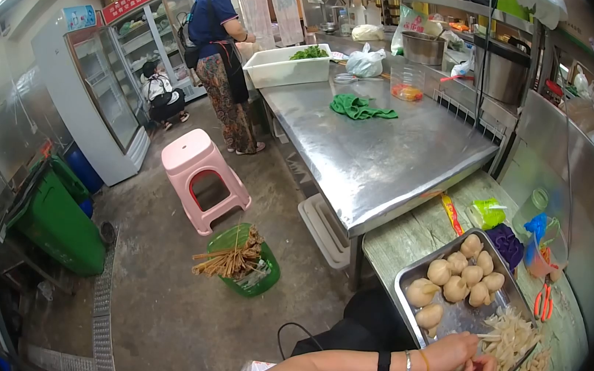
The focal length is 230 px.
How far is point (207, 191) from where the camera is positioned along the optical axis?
1.593 meters

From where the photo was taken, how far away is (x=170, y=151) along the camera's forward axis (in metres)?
1.077

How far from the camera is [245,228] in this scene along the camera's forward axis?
0.939 metres

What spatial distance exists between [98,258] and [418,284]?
1.887m

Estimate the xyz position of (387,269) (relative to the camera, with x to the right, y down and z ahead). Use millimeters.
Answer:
(207, 192, 462)

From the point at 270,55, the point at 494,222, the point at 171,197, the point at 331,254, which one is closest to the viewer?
the point at 494,222

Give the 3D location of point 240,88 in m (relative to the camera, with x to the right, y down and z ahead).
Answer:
(-0.354, -0.607, 1.300)

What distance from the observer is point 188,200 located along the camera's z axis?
111.0 cm

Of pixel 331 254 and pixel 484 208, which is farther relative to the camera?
pixel 331 254

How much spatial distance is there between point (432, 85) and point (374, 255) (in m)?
0.664

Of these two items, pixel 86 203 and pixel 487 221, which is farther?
pixel 86 203

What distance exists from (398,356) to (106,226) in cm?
188.7

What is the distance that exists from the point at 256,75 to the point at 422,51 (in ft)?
2.347

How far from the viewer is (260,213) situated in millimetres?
1299

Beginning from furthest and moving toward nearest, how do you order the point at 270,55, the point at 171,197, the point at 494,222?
the point at 171,197 > the point at 270,55 > the point at 494,222

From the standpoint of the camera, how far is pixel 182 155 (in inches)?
41.08

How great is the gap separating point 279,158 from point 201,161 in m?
0.620

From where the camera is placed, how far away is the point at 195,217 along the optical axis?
46.59 inches

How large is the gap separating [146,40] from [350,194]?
10.201 feet

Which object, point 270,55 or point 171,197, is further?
point 171,197

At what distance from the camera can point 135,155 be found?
5.746 feet

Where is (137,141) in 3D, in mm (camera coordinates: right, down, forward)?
(-1603, -433, 1841)

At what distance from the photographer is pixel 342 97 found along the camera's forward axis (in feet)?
2.397
